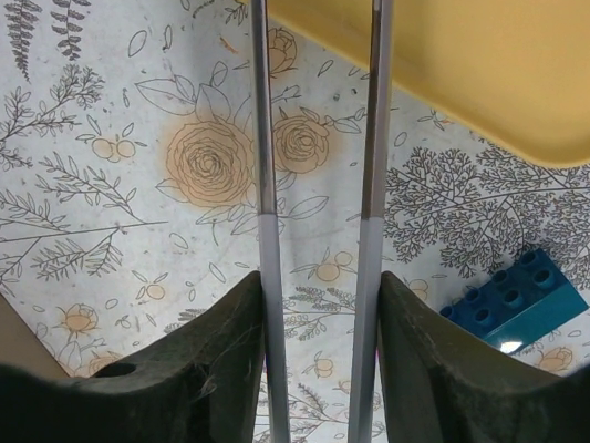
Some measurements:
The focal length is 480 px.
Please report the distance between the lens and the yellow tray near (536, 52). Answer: 7.3 inches.
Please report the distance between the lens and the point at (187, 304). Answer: 9.9 inches.
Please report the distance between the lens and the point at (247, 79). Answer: 7.9 inches.
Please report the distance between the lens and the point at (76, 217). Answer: 9.2 inches.
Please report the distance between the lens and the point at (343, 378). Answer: 10.6 inches.
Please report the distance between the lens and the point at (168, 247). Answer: 9.4 inches.
